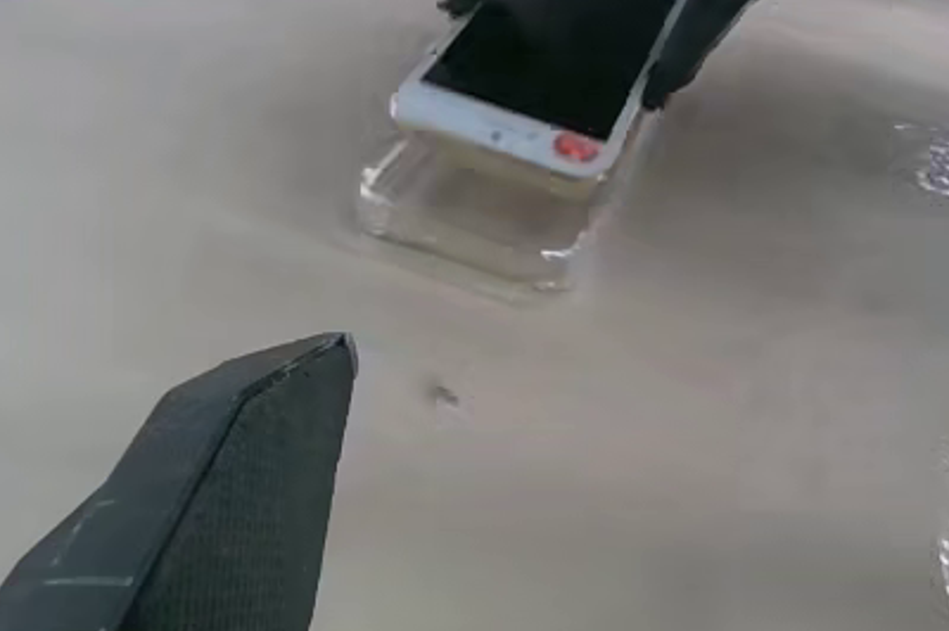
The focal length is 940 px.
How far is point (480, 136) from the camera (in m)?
0.22
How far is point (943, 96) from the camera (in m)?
0.34
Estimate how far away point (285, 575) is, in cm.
8.0
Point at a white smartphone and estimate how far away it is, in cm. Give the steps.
Pixel: (532, 81)
Edges: (462, 23), (643, 86)
Size in pixels = sqrt((643 - 462)^2 + (86 - 23)^2) = 192 px
Real size ≈ 5.2 cm
Depth = focal length * real size / size in pixels = 940 * 5.2 / 192 = 25.5 cm
